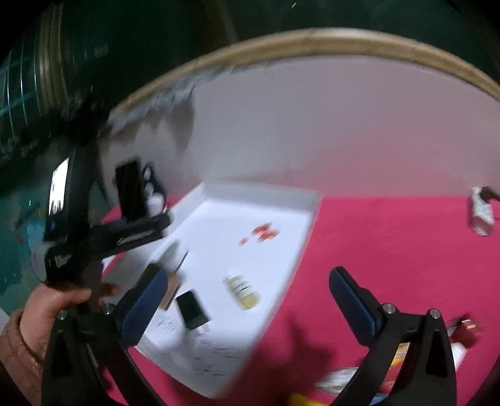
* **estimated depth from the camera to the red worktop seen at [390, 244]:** 0.216 metres.
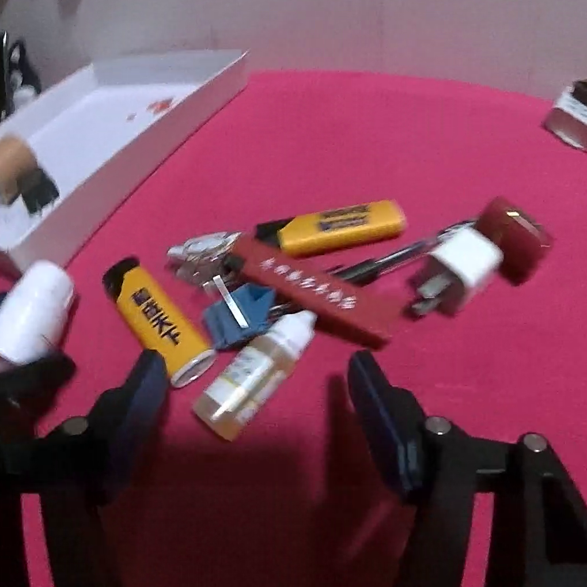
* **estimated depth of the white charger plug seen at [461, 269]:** 0.131 metres.
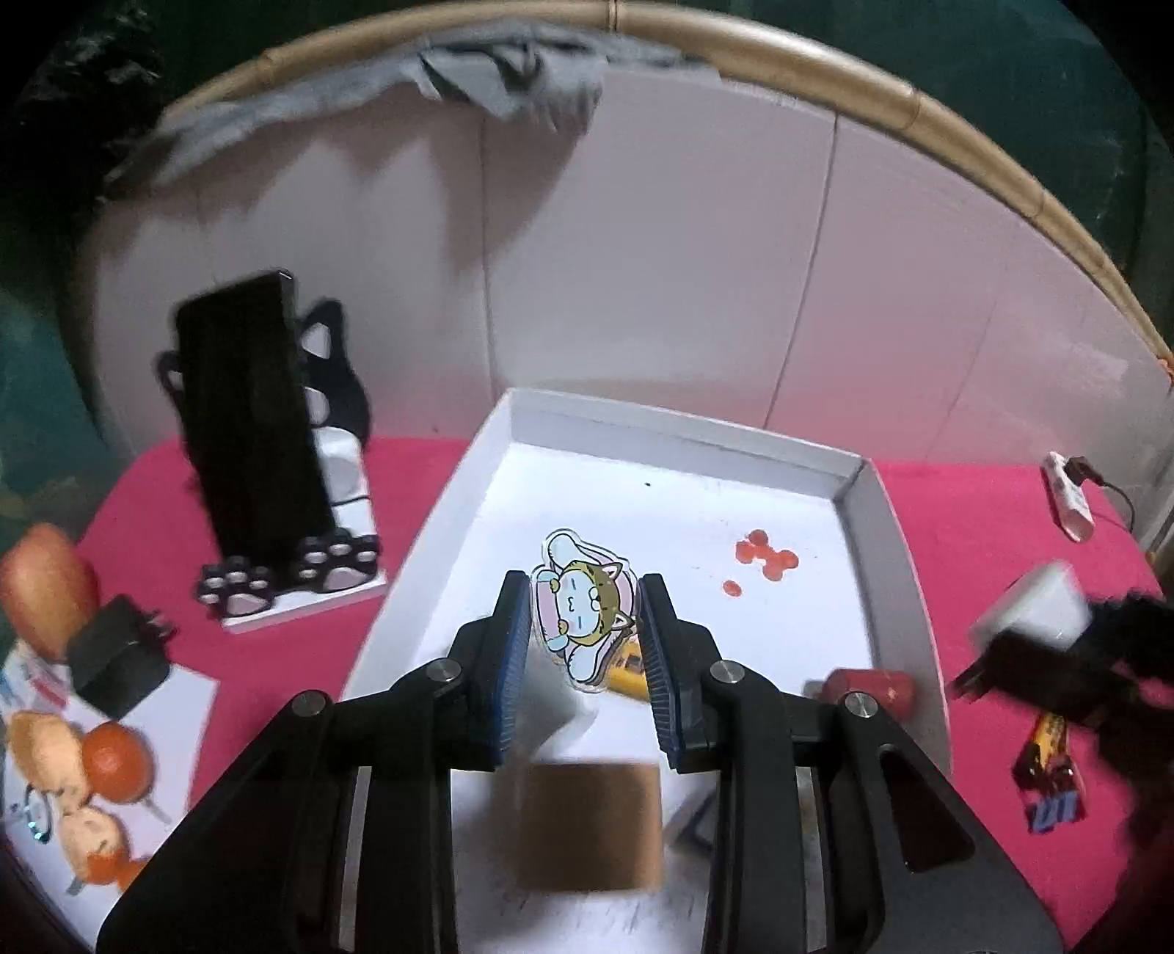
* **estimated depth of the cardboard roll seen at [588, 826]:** 0.107 metres.
